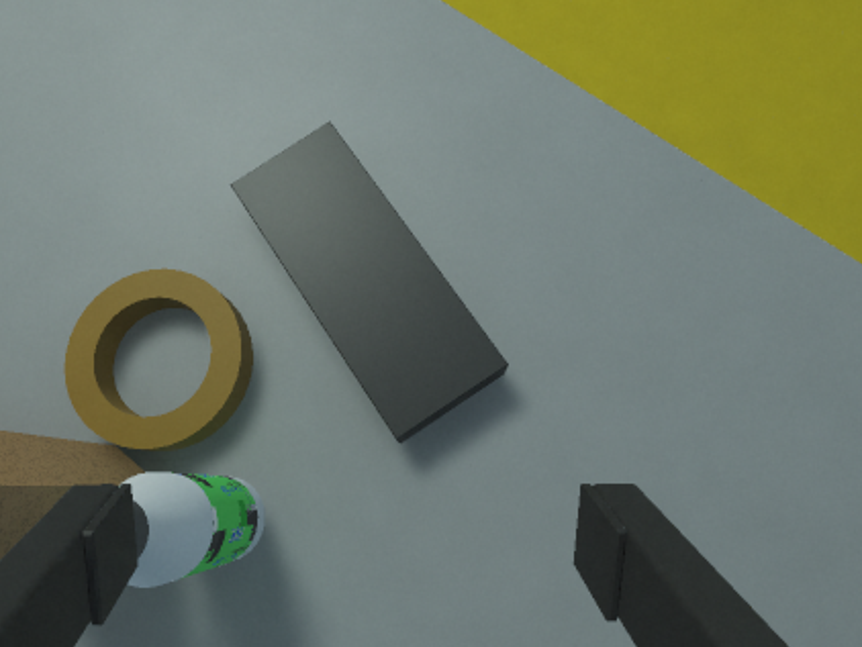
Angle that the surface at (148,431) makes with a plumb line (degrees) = 90°
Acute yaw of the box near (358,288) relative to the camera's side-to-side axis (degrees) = 56°
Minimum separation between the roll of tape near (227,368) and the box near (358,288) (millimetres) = 41 mm
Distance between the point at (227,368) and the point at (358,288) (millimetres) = 93 mm
